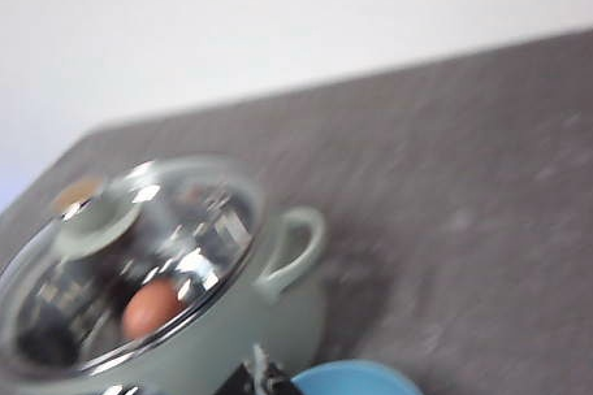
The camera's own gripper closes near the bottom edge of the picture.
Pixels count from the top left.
range to the brown egg from gripper tips (centimeters) = 35.0
the lid distance along gripper axis (centimeters) = 38.7
the lid left or right of hand = left
